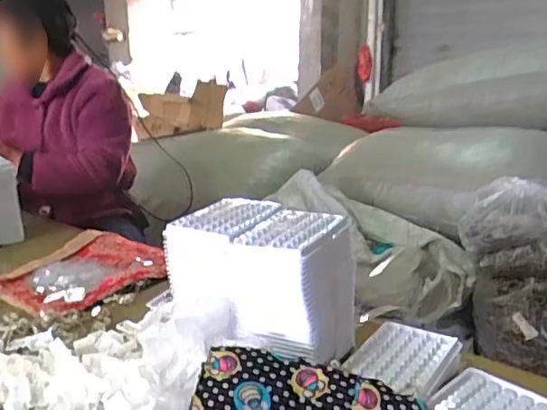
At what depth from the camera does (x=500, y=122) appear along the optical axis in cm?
251.4

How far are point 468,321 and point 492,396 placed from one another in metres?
1.293

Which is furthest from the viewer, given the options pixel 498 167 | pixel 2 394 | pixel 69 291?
pixel 498 167

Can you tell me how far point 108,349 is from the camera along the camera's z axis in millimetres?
642

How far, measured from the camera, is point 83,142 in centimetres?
152.5

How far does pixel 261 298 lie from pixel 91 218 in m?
1.083

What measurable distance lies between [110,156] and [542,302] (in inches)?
50.50

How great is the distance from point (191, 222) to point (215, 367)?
17.8 cm

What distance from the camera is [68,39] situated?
1524mm

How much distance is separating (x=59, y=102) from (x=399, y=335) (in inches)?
50.59

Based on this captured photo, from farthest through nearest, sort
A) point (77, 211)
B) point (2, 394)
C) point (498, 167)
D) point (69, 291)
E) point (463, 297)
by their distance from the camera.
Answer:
point (498, 167), point (463, 297), point (77, 211), point (69, 291), point (2, 394)

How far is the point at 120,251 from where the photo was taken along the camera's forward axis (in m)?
0.966

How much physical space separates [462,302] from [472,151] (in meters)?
0.704

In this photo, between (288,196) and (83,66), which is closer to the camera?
(83,66)

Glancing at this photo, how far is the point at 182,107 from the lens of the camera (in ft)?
8.755

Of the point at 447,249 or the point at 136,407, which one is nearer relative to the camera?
the point at 136,407

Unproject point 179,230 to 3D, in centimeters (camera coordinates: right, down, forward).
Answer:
(-10.5, 2.9, 61.2)

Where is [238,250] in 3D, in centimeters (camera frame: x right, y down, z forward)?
(-3.6, 4.7, 56.1)

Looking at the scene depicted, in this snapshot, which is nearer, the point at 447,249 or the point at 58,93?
the point at 58,93

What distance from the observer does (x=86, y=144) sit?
1.524 metres

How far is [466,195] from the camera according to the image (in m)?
2.082

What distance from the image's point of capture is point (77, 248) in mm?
979

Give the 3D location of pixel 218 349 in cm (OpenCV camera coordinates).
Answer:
(-5.2, 13.7, 51.8)
